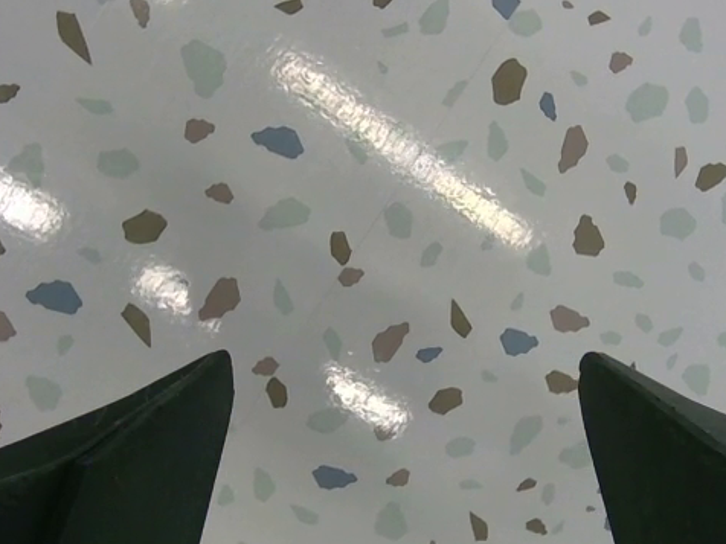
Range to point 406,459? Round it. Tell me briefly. Seen from the camera, point 406,459 lies at a depth of 11in.
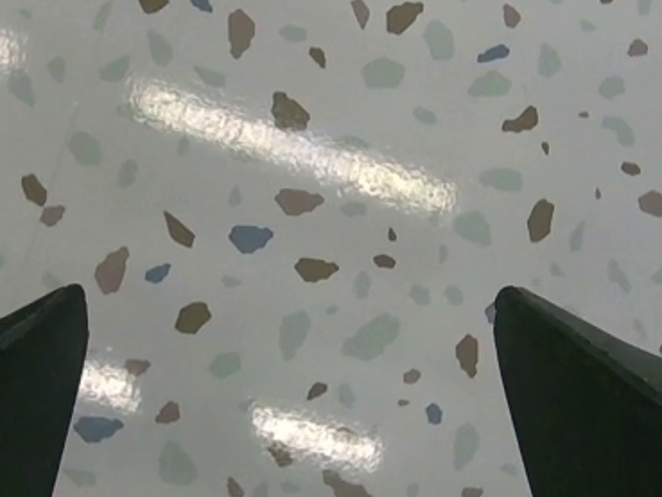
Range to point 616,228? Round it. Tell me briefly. Seen from the camera, point 616,228 lies at a depth of 14in.
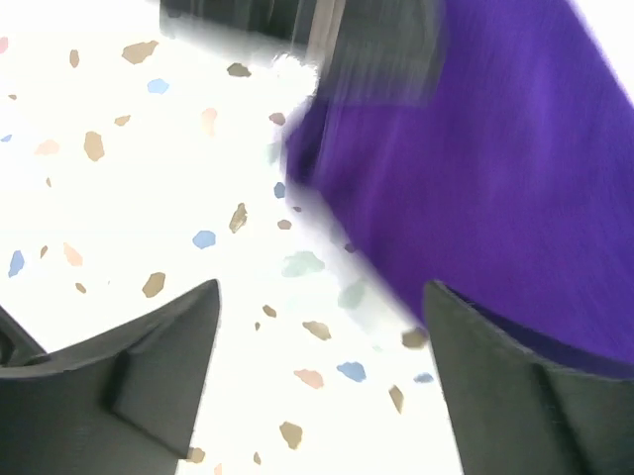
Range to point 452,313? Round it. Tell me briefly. Seen from the camera, point 452,313 lies at a depth of 5in.
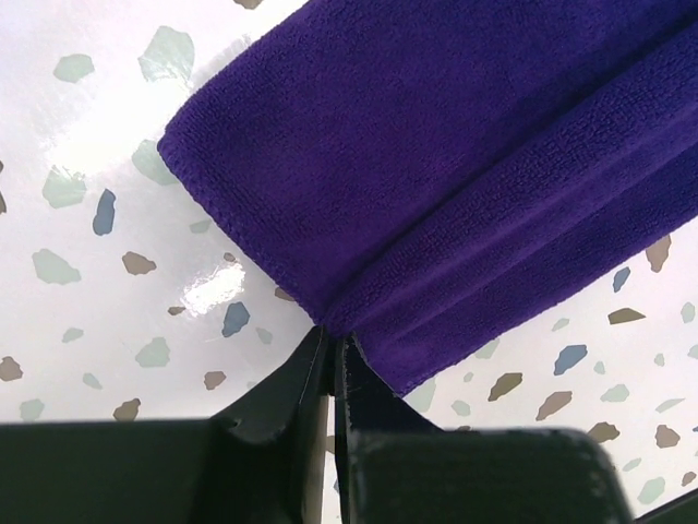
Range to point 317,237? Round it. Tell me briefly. Seen from the camera, point 317,237 lies at a depth of 6in.
